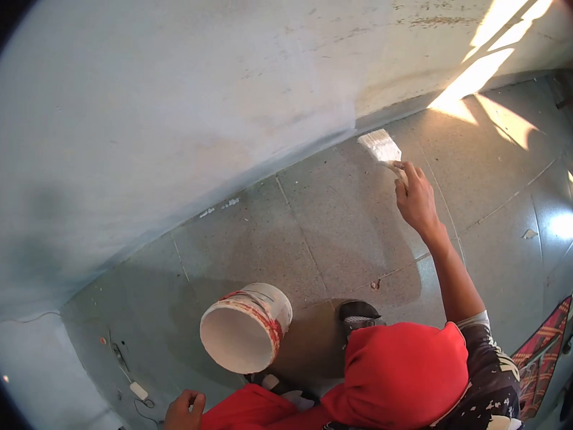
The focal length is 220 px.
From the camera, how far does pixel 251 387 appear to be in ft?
1.578

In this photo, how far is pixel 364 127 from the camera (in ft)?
1.700

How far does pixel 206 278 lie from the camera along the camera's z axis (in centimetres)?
61.9

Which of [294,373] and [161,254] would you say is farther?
[161,254]

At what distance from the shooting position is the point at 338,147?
0.549 metres

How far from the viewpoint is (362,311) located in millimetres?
489

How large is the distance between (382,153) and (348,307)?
376mm

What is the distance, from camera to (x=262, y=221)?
587 mm

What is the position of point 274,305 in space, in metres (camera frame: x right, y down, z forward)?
(-0.029, 0.207, 0.473)

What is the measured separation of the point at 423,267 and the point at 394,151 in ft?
1.010

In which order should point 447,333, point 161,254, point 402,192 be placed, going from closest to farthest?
1. point 447,333
2. point 402,192
3. point 161,254

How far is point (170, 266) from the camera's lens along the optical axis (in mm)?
648

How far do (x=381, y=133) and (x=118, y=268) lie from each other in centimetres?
106.5

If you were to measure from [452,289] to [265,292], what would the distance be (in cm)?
41.9

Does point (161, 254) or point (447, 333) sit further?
point (161, 254)

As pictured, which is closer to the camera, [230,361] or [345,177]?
[230,361]

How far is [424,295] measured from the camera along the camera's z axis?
478mm

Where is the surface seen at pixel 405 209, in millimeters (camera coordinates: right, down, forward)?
(222, -12, 372)

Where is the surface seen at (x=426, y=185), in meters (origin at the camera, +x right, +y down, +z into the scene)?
(0.266, -0.057, 0.355)

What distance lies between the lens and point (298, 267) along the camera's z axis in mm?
564

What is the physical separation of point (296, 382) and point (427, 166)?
72.0 centimetres

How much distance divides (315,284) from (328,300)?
0.057 metres

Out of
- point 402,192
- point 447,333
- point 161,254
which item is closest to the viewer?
point 447,333
